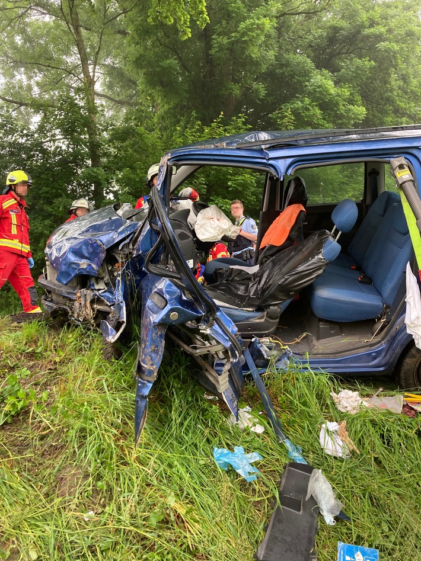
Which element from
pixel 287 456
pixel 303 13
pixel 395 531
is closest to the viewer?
pixel 395 531

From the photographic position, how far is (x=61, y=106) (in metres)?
8.35

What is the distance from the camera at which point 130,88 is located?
634 inches

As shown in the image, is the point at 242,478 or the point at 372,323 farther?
the point at 372,323

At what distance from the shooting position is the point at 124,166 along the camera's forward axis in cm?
888

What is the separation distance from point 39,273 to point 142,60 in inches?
269

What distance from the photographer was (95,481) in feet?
6.64

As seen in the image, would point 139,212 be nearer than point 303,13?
Yes

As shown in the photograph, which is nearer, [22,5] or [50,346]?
[50,346]

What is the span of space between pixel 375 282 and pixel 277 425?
4.88 ft

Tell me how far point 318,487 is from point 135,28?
11818 millimetres

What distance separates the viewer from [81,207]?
5.39m

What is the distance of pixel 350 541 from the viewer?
194 centimetres

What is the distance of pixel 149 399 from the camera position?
2.50m

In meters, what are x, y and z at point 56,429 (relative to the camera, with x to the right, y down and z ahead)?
(-0.98, 0.95, 2.33)

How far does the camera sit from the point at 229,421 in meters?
2.44

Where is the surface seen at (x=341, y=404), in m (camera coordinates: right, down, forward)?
(0.94, 0.90, 2.64)

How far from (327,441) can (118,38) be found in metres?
14.3

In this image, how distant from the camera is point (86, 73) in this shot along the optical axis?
10.0 meters

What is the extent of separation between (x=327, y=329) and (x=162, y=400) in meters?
1.43

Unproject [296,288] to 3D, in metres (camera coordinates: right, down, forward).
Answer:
(0.66, 0.06, 2.80)

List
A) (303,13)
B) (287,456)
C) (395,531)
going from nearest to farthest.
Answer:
1. (395,531)
2. (287,456)
3. (303,13)

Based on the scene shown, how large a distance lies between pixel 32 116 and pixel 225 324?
9.33m
